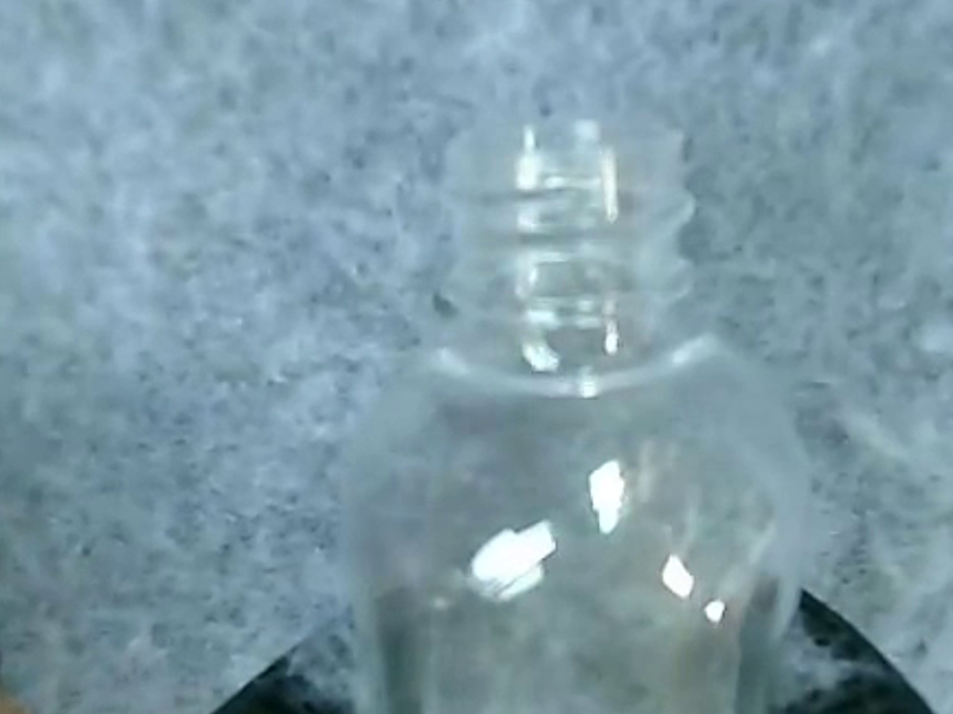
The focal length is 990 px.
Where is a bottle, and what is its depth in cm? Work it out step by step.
Location: (576, 482)
Edge pixels: (350, 559), (798, 559)
Size in pixels = 798 - 350 = 448 px
True size ≈ 5.3 cm
Distance from the camera = focal length · true size / size in pixels = 990 · 5.3 / 448 = 11.7 cm
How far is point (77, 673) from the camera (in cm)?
13.1
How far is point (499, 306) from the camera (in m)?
0.097
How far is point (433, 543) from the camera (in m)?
0.111
